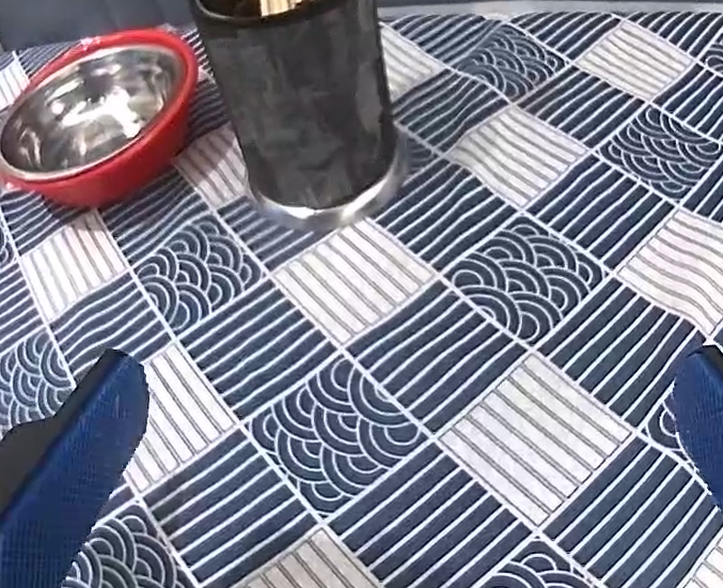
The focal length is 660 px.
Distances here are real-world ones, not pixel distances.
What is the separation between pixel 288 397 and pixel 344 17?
21.0 cm

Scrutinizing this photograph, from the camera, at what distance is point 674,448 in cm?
30.9

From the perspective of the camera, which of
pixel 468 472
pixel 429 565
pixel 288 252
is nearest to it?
pixel 429 565

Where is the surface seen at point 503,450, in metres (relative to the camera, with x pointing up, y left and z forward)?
(-0.083, -0.072, 0.332)

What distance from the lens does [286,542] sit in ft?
1.057

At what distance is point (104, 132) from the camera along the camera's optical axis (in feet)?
1.657

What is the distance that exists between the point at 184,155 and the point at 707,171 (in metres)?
0.390

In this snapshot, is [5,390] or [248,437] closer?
[248,437]

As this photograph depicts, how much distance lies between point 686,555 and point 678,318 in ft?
0.455

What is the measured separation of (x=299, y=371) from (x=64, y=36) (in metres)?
0.494

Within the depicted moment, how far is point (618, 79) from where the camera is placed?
47.0 centimetres

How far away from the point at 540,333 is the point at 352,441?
0.396 feet

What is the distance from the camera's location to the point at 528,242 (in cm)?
40.2

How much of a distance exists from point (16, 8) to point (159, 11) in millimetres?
183

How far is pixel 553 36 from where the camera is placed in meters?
0.505

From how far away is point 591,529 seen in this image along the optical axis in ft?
0.984

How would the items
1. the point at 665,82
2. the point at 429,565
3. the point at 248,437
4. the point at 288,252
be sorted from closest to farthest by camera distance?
the point at 429,565
the point at 248,437
the point at 288,252
the point at 665,82

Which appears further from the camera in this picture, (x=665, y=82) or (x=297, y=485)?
(x=665, y=82)

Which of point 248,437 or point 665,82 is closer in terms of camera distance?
point 248,437

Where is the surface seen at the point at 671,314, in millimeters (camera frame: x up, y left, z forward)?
(-17, -178, 353)

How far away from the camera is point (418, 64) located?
51.4 centimetres

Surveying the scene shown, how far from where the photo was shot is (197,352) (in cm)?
39.5

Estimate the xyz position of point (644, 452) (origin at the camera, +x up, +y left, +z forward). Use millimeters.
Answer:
(-88, -144, 314)
